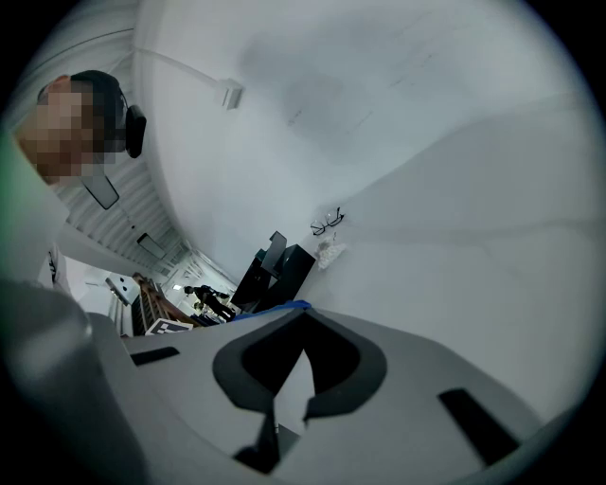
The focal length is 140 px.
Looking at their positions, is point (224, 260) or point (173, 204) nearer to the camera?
point (173, 204)

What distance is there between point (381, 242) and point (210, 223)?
141.4cm

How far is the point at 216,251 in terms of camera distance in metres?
1.90

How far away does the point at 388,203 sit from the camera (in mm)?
269

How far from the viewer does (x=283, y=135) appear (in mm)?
404

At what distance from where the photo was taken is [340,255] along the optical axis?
0.966 ft

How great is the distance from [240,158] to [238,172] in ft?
0.28

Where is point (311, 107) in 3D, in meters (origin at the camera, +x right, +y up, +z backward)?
(0.024, 0.361, -0.310)

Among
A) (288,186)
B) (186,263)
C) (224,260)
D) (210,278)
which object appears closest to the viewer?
(288,186)

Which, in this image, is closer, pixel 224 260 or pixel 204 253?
pixel 224 260

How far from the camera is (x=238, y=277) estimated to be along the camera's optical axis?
2.48 metres

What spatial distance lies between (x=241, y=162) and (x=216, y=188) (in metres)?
0.34

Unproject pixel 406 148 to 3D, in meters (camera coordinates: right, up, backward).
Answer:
(0.270, 0.235, -0.284)

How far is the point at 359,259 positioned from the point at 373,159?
0.30 m

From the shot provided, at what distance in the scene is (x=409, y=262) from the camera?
0.505 ft

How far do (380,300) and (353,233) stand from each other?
17.5 centimetres

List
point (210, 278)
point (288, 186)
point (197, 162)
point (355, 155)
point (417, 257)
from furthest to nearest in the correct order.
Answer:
point (210, 278)
point (197, 162)
point (288, 186)
point (355, 155)
point (417, 257)

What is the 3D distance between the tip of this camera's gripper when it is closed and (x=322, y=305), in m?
0.15

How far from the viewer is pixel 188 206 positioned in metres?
1.20

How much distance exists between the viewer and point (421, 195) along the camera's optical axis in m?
0.20

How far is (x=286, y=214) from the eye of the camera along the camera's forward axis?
2.230ft

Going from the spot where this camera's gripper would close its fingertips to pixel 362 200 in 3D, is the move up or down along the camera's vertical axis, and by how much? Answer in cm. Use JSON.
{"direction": "up", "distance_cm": 16.3}

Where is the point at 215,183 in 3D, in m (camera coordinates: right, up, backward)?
(-0.512, 0.330, -0.739)

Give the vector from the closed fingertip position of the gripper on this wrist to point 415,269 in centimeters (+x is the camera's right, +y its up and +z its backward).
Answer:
(14.1, 1.7, -3.6)

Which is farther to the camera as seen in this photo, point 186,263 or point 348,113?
point 186,263

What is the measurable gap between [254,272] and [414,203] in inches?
16.92

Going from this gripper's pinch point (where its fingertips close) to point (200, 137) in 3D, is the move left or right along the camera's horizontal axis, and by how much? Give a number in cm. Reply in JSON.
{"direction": "left", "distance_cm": 49.3}
